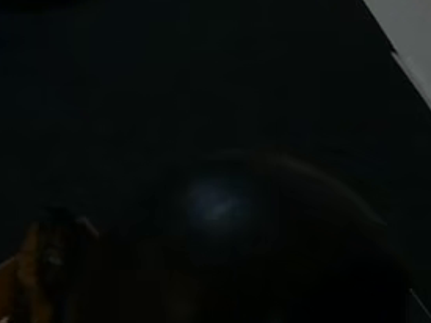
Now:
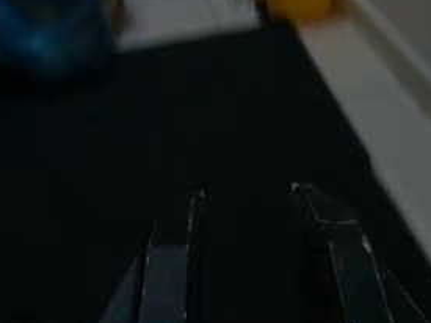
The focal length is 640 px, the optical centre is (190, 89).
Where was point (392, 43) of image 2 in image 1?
out of view
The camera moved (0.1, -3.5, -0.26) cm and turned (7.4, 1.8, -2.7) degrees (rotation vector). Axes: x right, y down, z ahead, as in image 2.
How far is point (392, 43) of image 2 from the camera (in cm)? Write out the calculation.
Match in image 1: out of view, so can't triangulate
Estimated depth ≈ 140.6 cm
